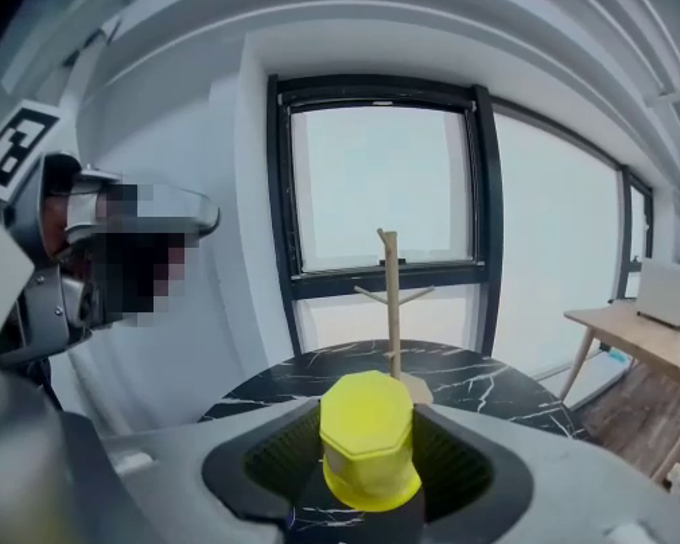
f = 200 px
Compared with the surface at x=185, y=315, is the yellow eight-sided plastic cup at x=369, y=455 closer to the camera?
yes

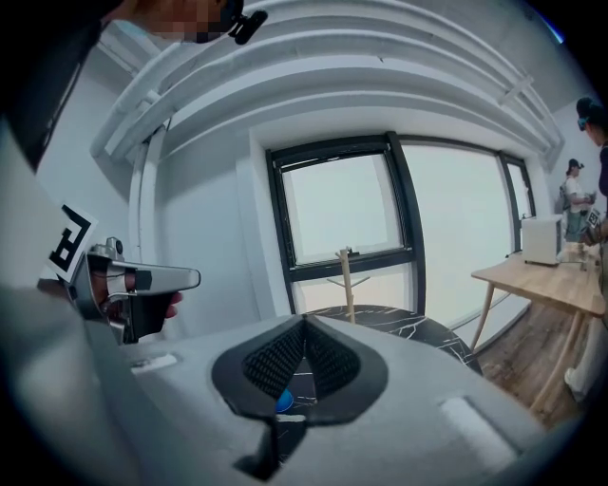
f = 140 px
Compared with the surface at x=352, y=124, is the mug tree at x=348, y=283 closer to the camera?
yes

